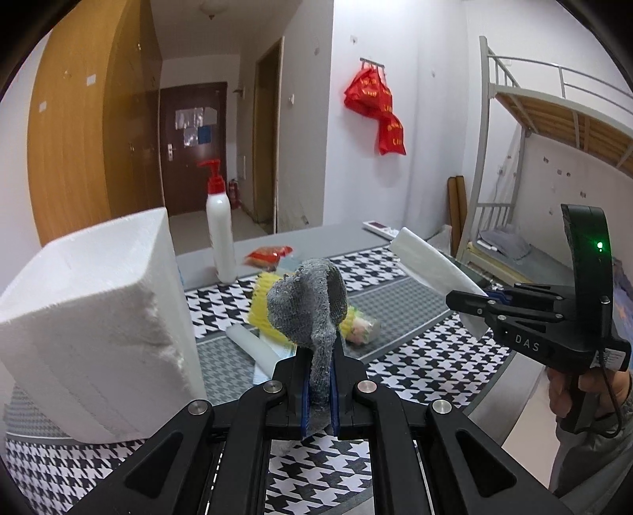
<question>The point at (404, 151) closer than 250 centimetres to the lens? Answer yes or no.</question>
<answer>Yes.</answer>
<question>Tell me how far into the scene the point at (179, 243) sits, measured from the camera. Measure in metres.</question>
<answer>Approx. 2.35 metres.</answer>
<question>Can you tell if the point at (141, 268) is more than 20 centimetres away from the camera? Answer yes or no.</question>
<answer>No.</answer>
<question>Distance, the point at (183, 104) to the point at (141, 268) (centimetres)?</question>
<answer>Approx. 392 centimetres.</answer>
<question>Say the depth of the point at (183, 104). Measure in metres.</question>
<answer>Approx. 2.49 metres.</answer>
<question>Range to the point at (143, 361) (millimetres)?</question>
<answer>Approx. 119 millimetres.</answer>
